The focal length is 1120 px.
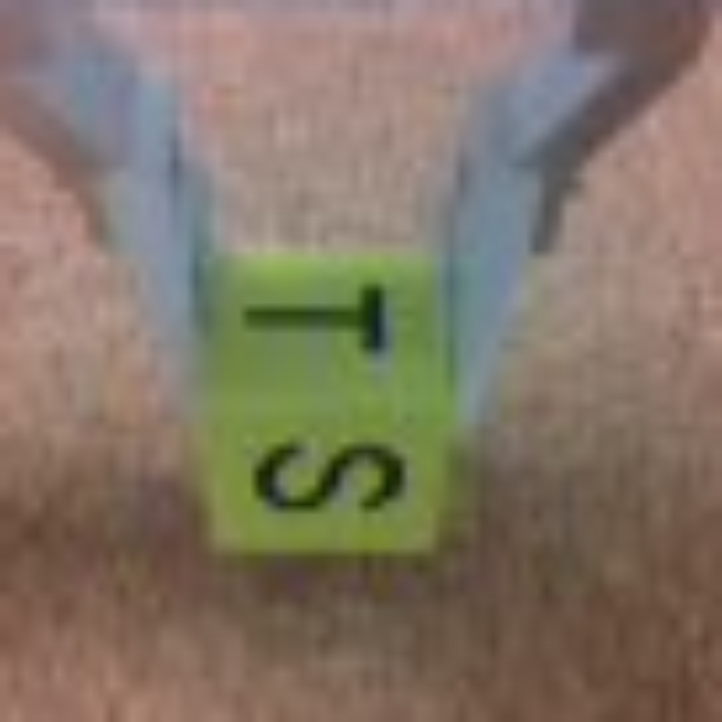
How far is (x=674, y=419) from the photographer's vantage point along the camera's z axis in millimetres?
217

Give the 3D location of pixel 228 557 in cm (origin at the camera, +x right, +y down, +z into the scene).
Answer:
(-2.3, 3.4, 19.3)

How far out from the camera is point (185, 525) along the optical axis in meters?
0.197

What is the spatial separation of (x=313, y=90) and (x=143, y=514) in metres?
0.138

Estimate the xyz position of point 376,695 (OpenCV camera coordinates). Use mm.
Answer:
(3, 53, 177)

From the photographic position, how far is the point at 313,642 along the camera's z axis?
0.183 m

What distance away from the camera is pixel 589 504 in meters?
0.203

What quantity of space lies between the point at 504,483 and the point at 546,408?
0.068 feet

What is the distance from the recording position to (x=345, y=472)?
18.6 centimetres

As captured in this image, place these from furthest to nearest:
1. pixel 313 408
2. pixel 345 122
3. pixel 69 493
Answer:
pixel 345 122, pixel 69 493, pixel 313 408

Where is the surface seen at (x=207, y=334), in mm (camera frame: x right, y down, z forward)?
(-25, -4, 180)

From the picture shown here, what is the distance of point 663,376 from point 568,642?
0.213 feet

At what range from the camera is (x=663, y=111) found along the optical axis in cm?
28.9

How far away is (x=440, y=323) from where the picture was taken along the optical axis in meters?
0.182

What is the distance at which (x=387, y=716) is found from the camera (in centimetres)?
17.5

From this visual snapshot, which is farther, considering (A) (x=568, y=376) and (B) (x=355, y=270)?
(A) (x=568, y=376)

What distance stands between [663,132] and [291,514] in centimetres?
15.1

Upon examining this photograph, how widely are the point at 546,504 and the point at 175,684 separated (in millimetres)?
72

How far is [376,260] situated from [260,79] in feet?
0.407

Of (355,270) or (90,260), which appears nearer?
(355,270)

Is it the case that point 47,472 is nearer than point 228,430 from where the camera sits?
No

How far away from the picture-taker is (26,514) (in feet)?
0.651

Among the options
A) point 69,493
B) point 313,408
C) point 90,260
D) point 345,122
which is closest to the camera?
point 313,408
